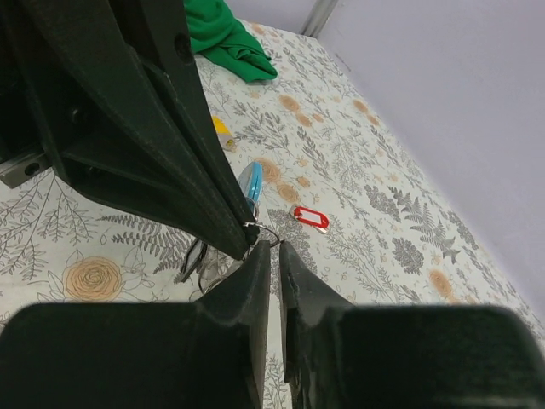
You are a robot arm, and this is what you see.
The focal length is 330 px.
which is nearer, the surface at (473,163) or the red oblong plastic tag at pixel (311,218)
The red oblong plastic tag at pixel (311,218).
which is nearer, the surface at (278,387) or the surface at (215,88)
The surface at (278,387).
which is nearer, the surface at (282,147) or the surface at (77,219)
The surface at (77,219).
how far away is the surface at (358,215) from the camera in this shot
Approx. 46.2 centimeters.
